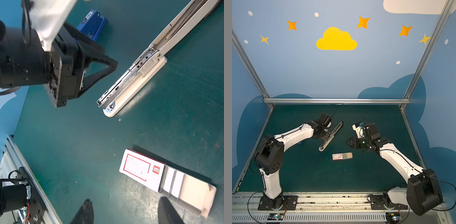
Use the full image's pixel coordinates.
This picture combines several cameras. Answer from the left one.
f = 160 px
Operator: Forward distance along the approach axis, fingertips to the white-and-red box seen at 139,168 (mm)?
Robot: 121 mm
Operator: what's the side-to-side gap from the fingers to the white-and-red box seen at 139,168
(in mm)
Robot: right: 30 mm
